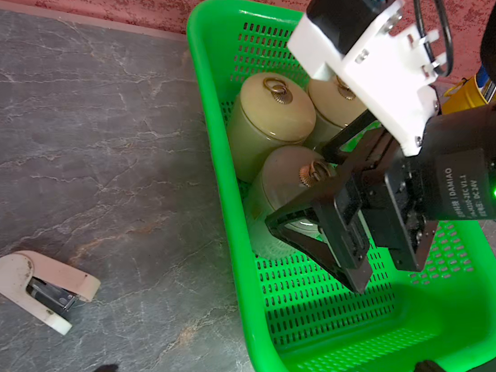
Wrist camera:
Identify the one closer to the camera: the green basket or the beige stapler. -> The beige stapler.
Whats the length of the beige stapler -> 58 mm.
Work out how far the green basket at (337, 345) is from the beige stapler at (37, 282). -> 265 mm.
